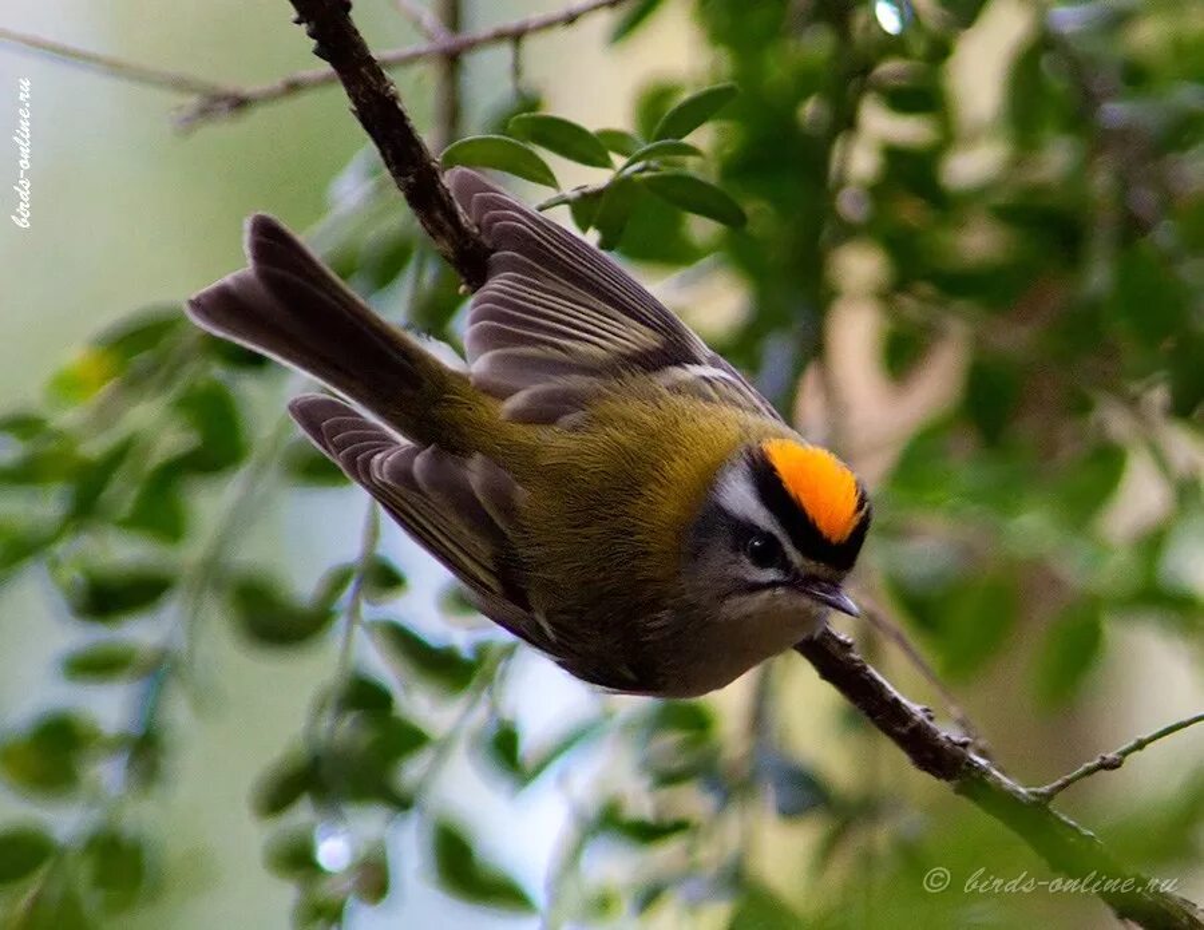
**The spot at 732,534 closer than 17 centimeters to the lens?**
no

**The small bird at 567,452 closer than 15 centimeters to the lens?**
no

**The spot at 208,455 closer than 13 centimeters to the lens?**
no

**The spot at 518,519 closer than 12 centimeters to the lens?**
no

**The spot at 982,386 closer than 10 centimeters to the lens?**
no

